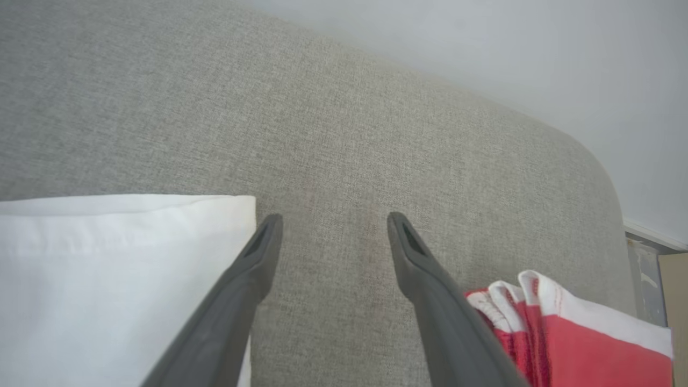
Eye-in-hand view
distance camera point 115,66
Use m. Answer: 0.137
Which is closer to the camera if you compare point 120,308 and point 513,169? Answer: point 120,308
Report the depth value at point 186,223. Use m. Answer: 0.121
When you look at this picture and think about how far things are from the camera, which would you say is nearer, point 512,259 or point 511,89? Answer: point 512,259
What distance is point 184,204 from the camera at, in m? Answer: 0.124
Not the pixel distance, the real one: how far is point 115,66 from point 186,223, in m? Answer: 0.099
